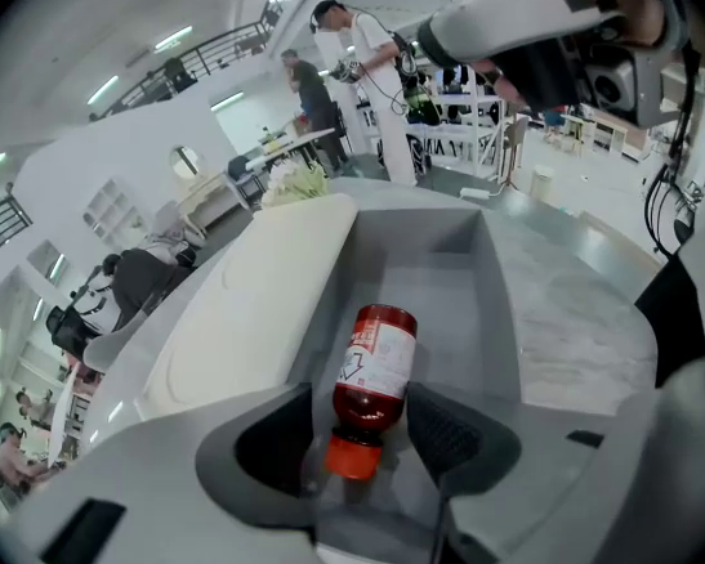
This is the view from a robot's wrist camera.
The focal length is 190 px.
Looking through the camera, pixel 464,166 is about 179.2cm away.
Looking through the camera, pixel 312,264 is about 13.9cm away.
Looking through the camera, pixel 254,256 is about 16.6cm away.
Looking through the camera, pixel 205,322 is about 13.5cm away.
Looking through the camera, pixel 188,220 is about 269.7cm away.
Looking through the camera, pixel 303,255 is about 14.7cm away.
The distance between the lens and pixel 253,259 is 16.4cm.
